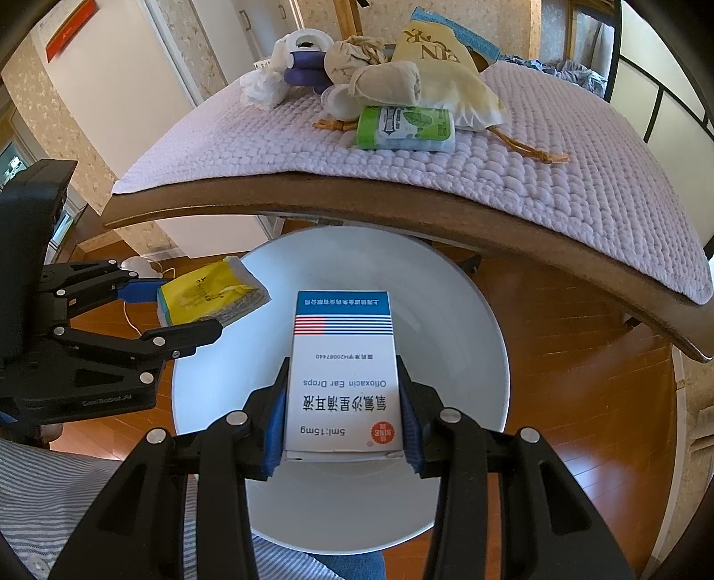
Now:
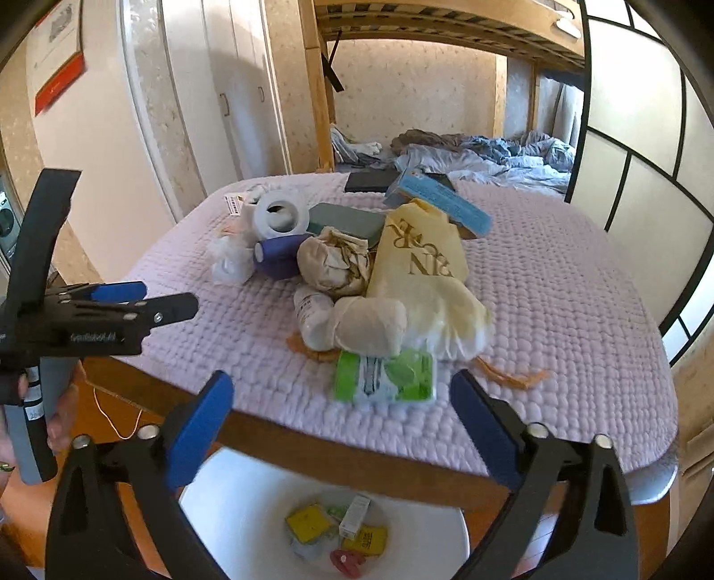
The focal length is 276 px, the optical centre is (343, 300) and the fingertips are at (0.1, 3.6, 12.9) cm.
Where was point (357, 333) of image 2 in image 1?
[376, 80]
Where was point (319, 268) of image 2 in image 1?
[342, 59]
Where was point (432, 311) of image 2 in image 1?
[446, 87]
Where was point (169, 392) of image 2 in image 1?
[196, 185]
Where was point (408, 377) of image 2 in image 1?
[426, 121]
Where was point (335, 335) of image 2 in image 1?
[356, 86]
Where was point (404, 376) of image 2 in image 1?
[422, 120]
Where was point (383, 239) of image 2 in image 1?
[397, 41]
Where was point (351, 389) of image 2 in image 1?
[373, 134]
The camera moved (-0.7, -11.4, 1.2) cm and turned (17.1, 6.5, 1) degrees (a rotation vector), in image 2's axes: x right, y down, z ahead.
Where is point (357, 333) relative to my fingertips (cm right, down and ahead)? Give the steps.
In image 1: (376, 80)
Lens distortion: too large to triangulate
Depth ≈ 15.7 cm
Right of the camera = (x - centre x) × depth / focal length = (357 - 343) × 15.7 / 276 = 0.8 cm
Down from the camera = (y - centre y) × depth / focal length = (333 - 300) × 15.7 / 276 = 1.9 cm
From the fingertips = (right, down, depth) - fingertips = (0.8, 1.9, 15.7) - (0.1, 3.6, 12.9) = (0.7, -1.7, 2.8) cm
Between the fingers? no
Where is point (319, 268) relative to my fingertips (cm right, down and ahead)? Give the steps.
In image 1: (342, 59)
Lens distortion: too large to triangulate
Depth ≈ 18.5 cm
Right of the camera = (x - centre x) × depth / focal length = (319 - 343) × 18.5 / 276 = -1.6 cm
Down from the camera = (y - centre y) × depth / focal length = (268 - 300) × 18.5 / 276 = -2.1 cm
From the fingertips = (right, down, depth) - fingertips = (-1.6, -2.1, 18.5) - (0.1, 3.6, 12.9) = (-1.7, -5.7, 5.6) cm
Between the fingers? no
